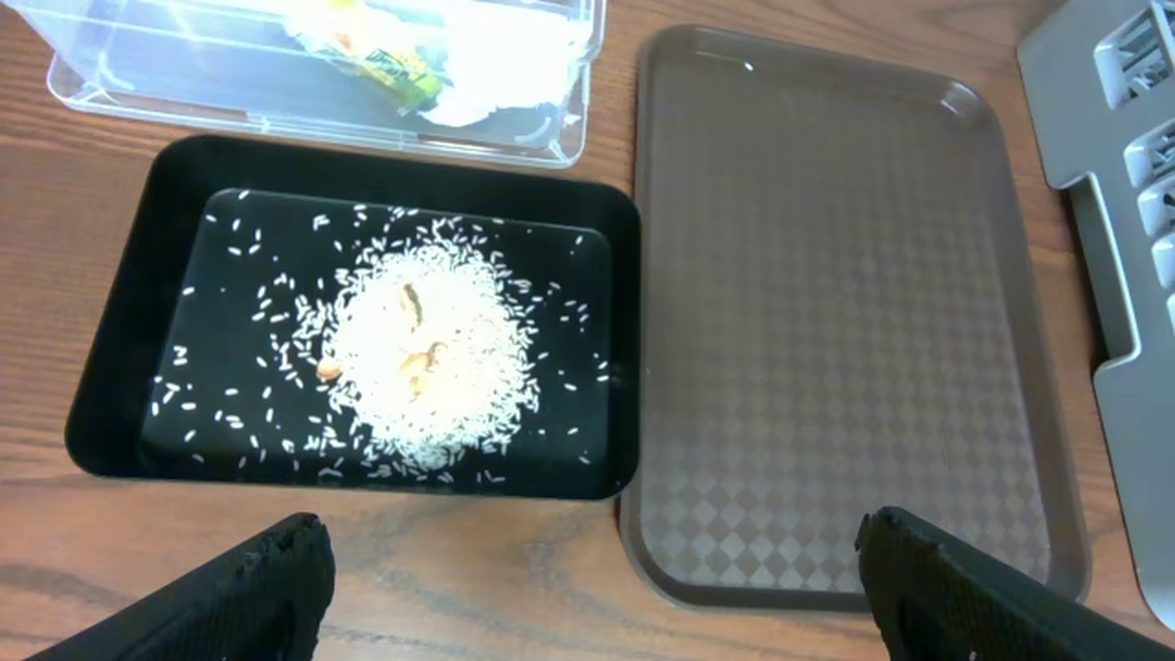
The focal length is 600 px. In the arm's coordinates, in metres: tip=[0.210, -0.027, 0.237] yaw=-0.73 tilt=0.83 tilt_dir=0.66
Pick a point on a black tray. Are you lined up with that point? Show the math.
Black tray: pixel (267, 184)
Where the gripper would land if lowered vertically: (500, 547)
Offset right in the picture ≈ -0.154 m
Offset up in the picture ≈ 0.206 m
Picture right, in the arm's axes = (cos(yaw), sin(yaw)) = (cos(-0.73), sin(-0.73)) = (0.745, -0.667)
Picture up, in the arm's axes = (-sin(yaw), cos(yaw)) = (0.667, 0.745)
Move = offset right × picture right + offset up × picture up = -0.154 × (0.745, -0.667) + 0.206 × (0.667, 0.745) = (0.023, 0.256) m
Target = tip + move = (0.210, -0.027) + (0.023, 0.256) = (0.233, 0.229) m
Distance to move = √(0.023² + 0.256²) = 0.257 m
Lined up (within 0.02 m)? 0.257 ≥ 0.02, so no
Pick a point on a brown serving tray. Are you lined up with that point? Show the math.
Brown serving tray: pixel (850, 395)
Where the gripper would land if lowered vertically: (500, 547)
Offset right in the picture ≈ 0.223 m
Offset up in the picture ≈ 0.095 m
Picture right, in the arm's axes = (cos(yaw), sin(yaw)) = (cos(-0.73), sin(-0.73)) = (0.745, -0.667)
Picture up, in the arm's axes = (-sin(yaw), cos(yaw)) = (0.667, 0.745)
Move = offset right × picture right + offset up × picture up = 0.223 × (0.745, -0.667) + 0.095 × (0.667, 0.745) = (0.230, -0.078) m
Target = tip + move = (0.210, -0.027) + (0.230, -0.078) = (0.440, -0.105) m
Distance to move = √(0.230² + (-0.078)²) = 0.243 m
Lined up (within 0.02 m)? 0.243 ≥ 0.02, so no
